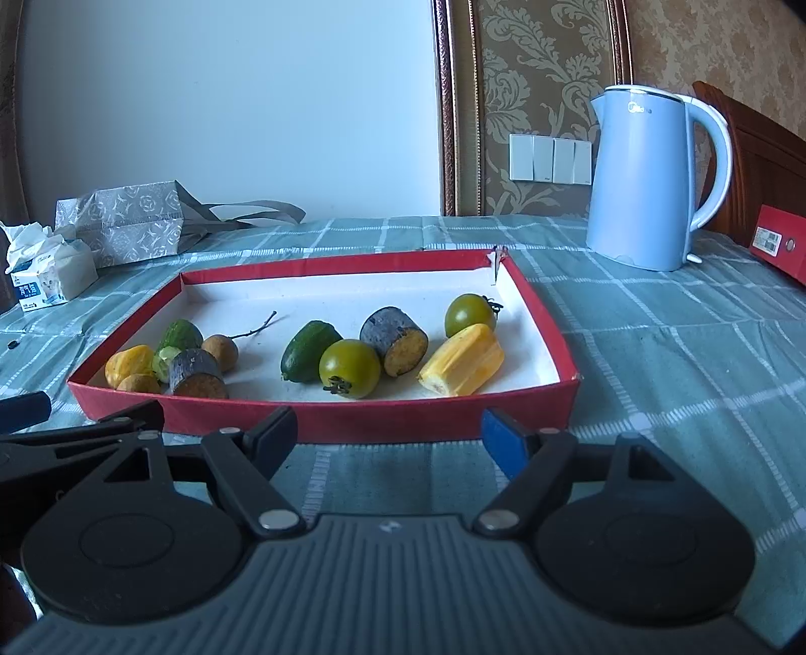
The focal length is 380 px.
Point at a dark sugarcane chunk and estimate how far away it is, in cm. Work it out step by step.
Position in the image: (396, 337)
Endpoints: (379, 355), (412, 321)
Size in the image = sqrt((412 - 379)**2 + (355 - 321)**2) = 47 px
Real size ~ 2.9 cm
Distance = focal length * real size / size in the image = 380 * 2.9 / 47 = 23.4 cm
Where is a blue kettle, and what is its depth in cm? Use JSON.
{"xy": [642, 219], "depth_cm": 37.3}
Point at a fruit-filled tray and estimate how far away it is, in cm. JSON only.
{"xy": [295, 285], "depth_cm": 34.3}
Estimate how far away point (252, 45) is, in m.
0.598
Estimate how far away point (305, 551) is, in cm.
4.8
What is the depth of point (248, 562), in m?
0.045
